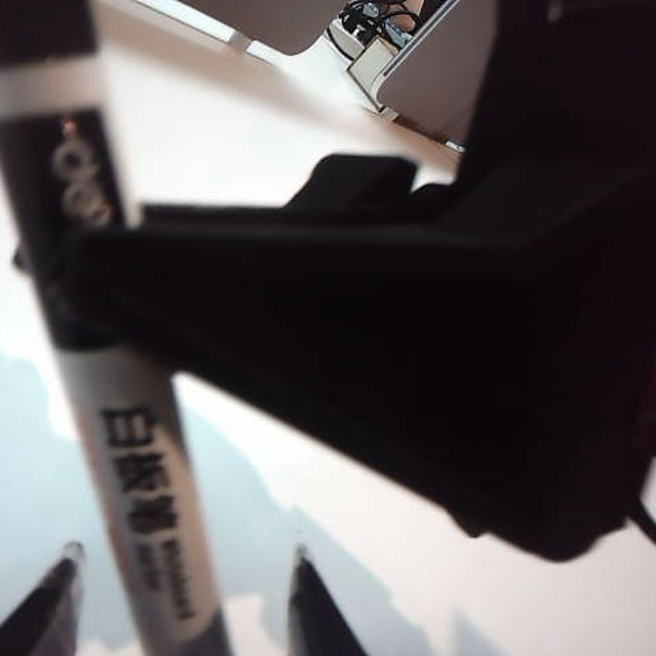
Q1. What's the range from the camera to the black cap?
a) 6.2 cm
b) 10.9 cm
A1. a

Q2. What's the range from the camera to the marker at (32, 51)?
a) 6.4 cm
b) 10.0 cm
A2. a

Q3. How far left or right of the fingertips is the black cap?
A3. Left 1.5 cm

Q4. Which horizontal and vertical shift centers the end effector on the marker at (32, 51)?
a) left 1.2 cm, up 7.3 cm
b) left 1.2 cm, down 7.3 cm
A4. a

